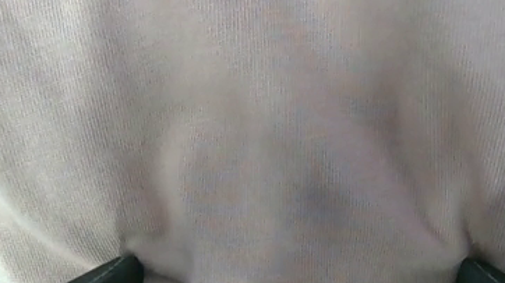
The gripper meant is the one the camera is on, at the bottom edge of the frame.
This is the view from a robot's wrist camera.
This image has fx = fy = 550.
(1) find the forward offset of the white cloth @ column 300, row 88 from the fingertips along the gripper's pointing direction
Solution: For the fingertips to be even with the white cloth @ column 300, row 88, the arm must advance 0.7 in.
